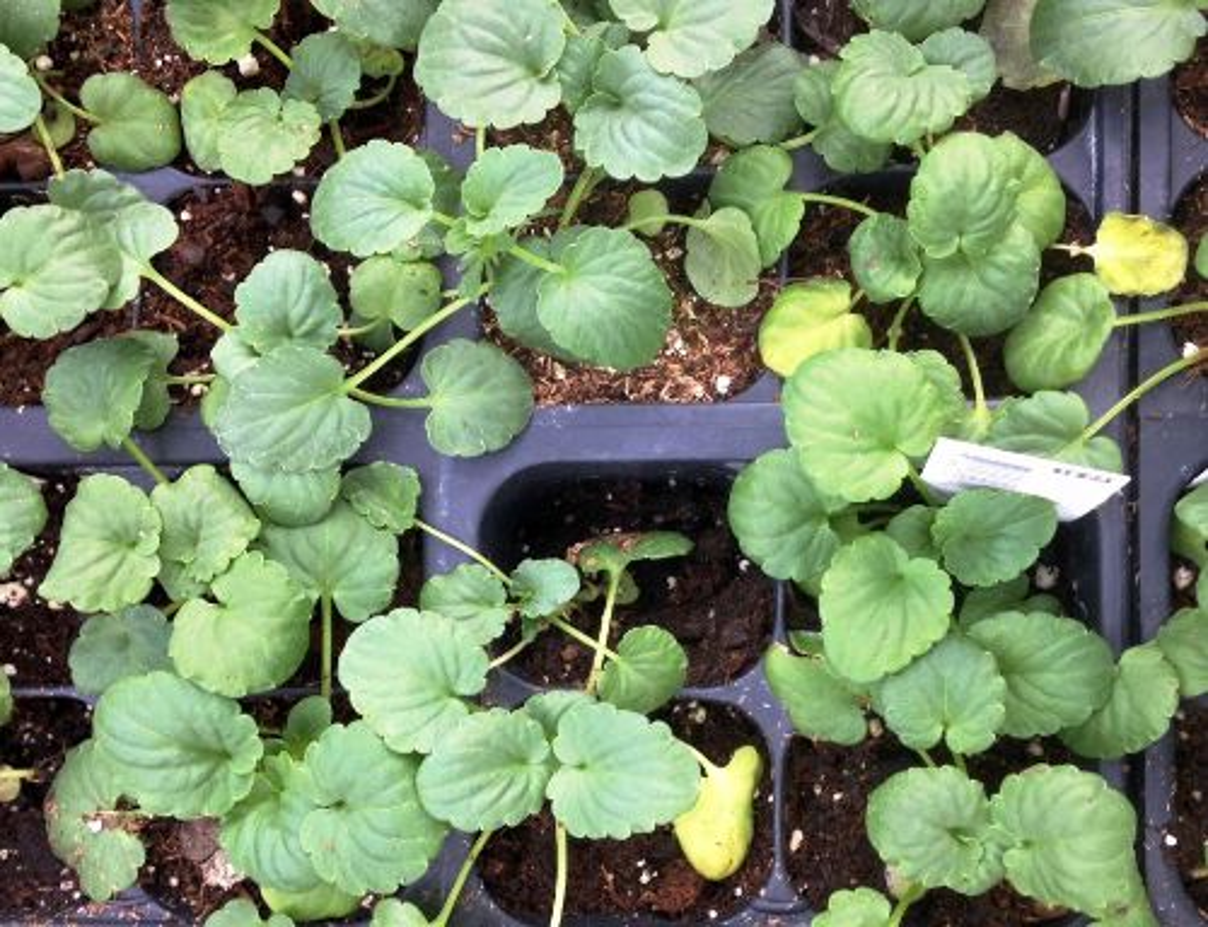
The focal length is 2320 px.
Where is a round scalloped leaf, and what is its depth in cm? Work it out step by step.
Pixel: (366, 814)
Opposite edges: (337, 725), (390, 891)
Apparent span = √((390 - 337)² + (891 - 725)²) = 174 px
Real span ≈ 3.2 cm
Depth = focal length × real span / apparent span = 2320 × 3.2 / 174 = 42.7 cm
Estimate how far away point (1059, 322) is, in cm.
43.7
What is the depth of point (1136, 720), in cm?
42.2
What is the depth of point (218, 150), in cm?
46.8
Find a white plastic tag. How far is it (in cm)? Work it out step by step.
Pixel: (1020, 476)
Opposite edges: (928, 459), (1122, 488)
Apparent span = √((1122 - 928)² + (488 - 459)²) = 196 px
Real span ≈ 3.5 cm
Depth = focal length × real span / apparent span = 2320 × 3.5 / 196 = 41.4 cm
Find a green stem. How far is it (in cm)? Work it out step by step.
Pixel: (465, 551)
Opposite edges: (416, 520), (510, 580)
Apparent span = √((510 - 416)² + (580 - 520)²) = 112 px
Real span ≈ 2.2 cm
Depth = focal length × real span / apparent span = 2320 × 2.2 / 112 = 45.6 cm
